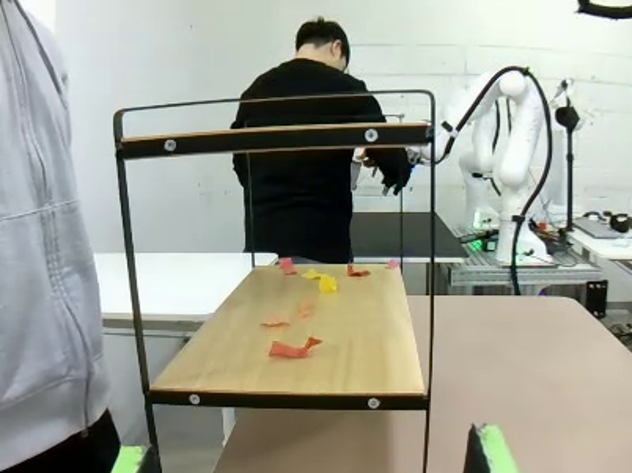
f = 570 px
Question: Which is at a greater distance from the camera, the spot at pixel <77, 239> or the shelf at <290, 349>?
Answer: The spot at pixel <77, 239>.

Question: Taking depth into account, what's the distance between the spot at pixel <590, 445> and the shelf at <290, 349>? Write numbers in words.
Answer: Thirty-eight centimetres.

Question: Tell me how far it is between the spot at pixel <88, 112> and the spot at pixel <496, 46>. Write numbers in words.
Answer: Two hundred sixty centimetres.

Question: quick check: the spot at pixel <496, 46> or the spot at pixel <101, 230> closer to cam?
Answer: The spot at pixel <101, 230>.

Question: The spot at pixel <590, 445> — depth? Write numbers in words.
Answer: Fifty-seven centimetres.

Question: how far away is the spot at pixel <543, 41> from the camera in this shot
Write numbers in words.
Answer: Three hundred forty-five centimetres.

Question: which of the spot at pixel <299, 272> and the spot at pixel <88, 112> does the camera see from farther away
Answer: The spot at pixel <88, 112>.

